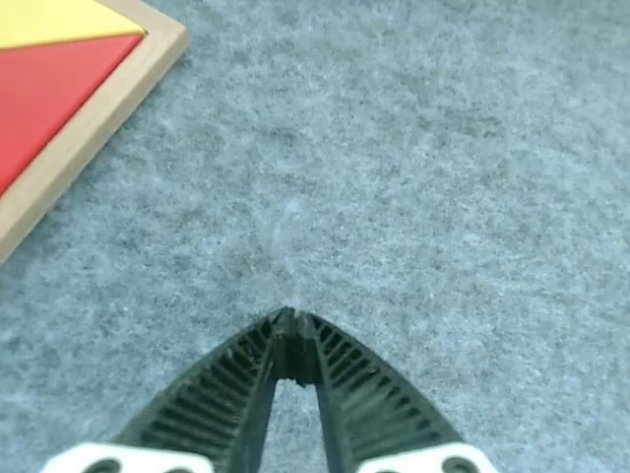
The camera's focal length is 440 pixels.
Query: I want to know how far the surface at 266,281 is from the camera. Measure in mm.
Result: 150 millimetres
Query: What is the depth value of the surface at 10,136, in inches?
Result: 5.6 inches
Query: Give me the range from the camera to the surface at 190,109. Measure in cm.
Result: 16.3 centimetres
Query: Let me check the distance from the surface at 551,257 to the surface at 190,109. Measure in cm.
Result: 14.5 centimetres
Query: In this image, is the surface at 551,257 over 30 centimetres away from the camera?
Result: nope
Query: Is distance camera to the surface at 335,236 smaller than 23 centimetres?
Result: yep
